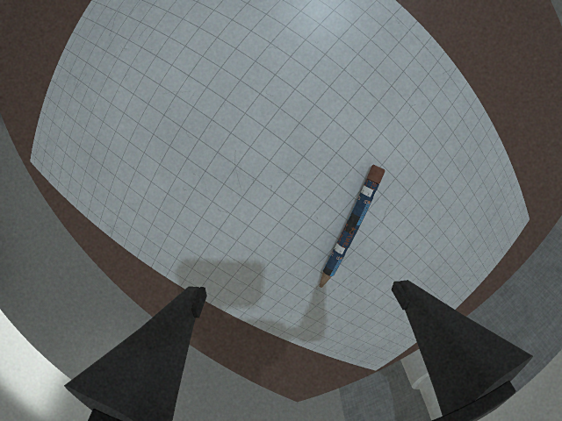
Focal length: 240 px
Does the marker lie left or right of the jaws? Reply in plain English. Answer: In this image, the marker sits on the gripper's right.
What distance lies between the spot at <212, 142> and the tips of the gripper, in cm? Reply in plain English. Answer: The distance from the fingertips to the spot at <212, 142> is 12.6 cm.
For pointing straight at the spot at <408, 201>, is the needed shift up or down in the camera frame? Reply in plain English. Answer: Judging by the wrist camera, the tool tip reaches alignment with the spot at <408, 201> by moving up.
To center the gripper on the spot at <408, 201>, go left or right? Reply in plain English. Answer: The spot at <408, 201> is positioned to the gripper's right.
